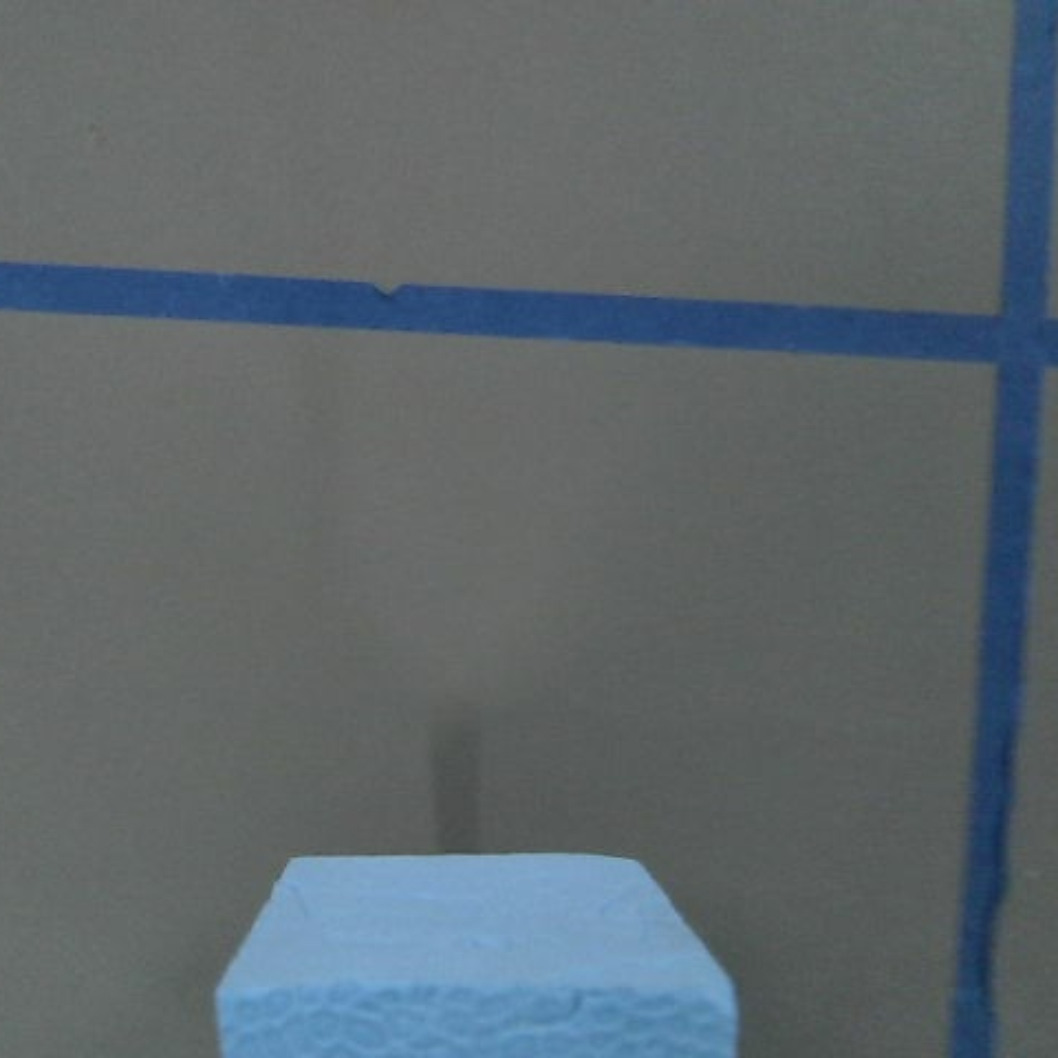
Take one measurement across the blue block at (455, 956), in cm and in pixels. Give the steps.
Actual span ~ 6.1 cm
Opposite edges: (236, 956), (710, 956)
Span in pixels = 710 - 236 = 474 px
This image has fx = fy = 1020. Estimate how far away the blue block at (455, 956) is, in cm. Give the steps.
Distance from the camera = focal length * actual span / span in pixels = 1020 * 6.1 / 474 = 13.1 cm
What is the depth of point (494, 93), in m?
0.217
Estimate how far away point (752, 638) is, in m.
0.217
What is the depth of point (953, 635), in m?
0.217
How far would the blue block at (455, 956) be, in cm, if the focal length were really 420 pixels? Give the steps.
Distance from the camera = focal length * actual span / span in pixels = 420 * 6.1 / 474 = 5.4 cm
